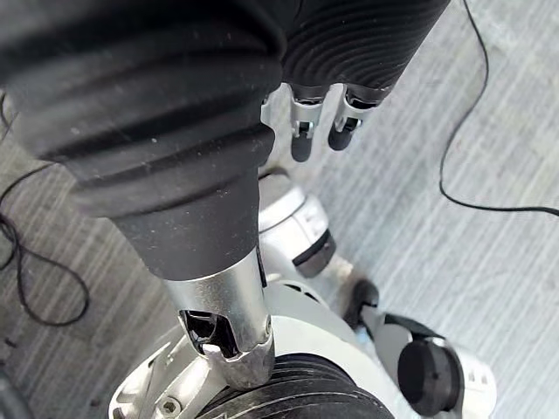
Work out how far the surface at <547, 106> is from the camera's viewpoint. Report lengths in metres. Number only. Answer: 0.697
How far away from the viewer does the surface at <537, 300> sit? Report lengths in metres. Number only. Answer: 0.743
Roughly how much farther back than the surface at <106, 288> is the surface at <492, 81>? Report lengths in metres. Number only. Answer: 0.096
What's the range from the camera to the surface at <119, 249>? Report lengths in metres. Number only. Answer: 0.568
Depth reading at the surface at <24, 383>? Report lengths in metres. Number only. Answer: 0.560
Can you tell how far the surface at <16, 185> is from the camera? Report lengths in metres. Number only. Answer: 0.530
